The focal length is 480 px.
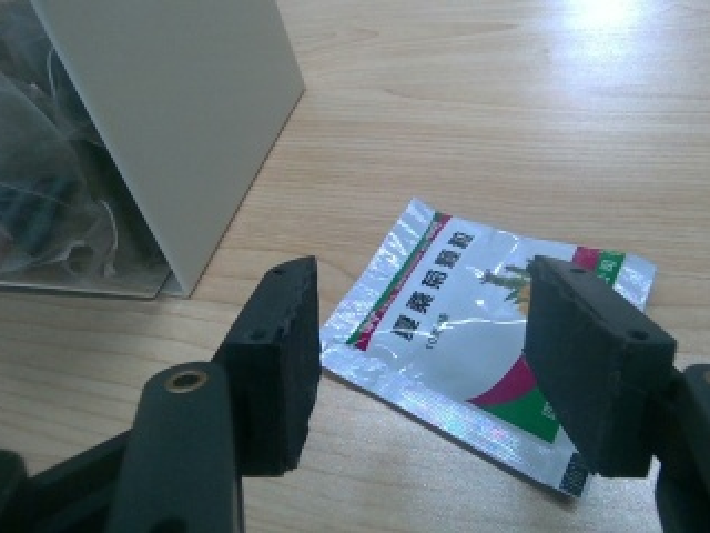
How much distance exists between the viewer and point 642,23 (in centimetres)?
21.4

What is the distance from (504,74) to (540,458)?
0.168 m

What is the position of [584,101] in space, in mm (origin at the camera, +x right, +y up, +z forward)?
(95, 68, 193)

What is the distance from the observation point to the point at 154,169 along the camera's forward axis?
0.159 meters

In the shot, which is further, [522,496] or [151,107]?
[151,107]

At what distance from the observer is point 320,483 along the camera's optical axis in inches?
5.32

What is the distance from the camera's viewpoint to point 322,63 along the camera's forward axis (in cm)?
25.5

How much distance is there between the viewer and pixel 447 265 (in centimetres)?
15.6

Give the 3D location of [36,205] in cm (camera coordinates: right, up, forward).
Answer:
(-8.7, 1.7, 13.6)

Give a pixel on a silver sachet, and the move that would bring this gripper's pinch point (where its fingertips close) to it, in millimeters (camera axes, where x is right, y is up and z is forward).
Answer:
(458, 323), offset (16, -8, 31)

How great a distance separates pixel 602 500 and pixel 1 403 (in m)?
0.196

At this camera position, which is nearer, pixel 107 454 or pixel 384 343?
pixel 107 454

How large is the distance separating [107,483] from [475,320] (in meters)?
0.105

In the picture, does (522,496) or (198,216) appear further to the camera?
(198,216)

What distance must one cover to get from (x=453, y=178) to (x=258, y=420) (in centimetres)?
13.7

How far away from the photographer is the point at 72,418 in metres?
0.166

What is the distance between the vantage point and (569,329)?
79mm

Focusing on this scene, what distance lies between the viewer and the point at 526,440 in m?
0.124
